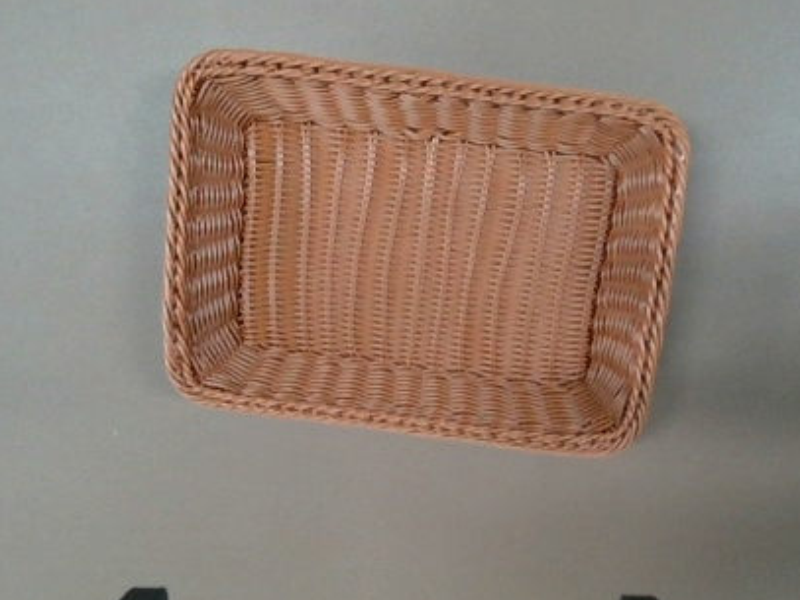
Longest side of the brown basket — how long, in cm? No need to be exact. 34 cm
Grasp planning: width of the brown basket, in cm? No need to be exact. 24 cm
